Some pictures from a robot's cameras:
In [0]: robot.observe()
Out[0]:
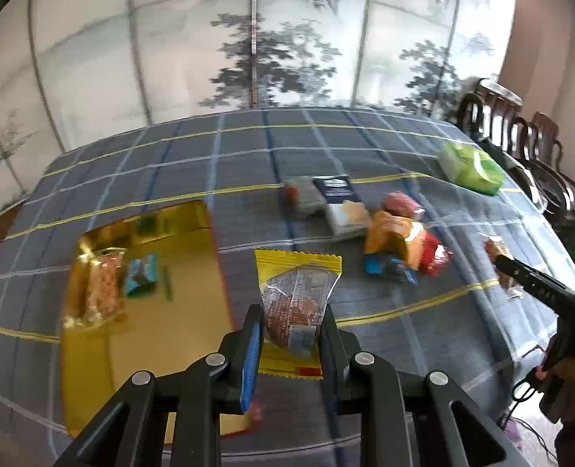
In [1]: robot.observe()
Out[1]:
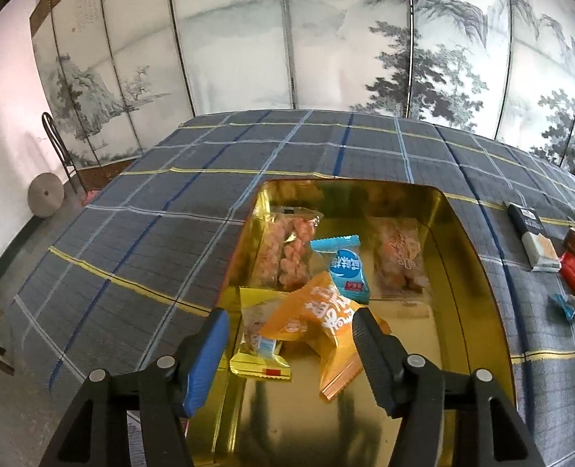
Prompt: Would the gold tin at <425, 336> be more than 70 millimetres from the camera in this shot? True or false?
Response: True

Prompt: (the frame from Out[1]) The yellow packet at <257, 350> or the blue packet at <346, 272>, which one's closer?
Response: The yellow packet

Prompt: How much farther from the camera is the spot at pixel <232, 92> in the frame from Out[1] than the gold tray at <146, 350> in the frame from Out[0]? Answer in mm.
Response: 820 millimetres

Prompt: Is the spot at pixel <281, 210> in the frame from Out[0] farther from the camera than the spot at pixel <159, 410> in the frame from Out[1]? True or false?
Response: True

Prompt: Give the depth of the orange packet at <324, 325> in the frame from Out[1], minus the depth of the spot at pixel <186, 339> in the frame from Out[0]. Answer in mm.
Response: -82 millimetres

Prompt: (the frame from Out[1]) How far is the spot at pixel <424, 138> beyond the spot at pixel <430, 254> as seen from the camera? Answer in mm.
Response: About 220 millimetres

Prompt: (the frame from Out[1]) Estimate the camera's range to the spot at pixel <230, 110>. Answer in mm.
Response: About 1087 millimetres

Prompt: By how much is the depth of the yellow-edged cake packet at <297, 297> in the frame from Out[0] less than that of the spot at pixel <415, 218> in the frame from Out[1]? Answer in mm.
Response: 124 millimetres

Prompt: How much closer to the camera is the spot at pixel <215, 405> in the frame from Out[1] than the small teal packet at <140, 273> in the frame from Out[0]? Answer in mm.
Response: 107 millimetres

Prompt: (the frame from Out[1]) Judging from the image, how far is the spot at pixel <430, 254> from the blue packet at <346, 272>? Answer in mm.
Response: About 98 millimetres

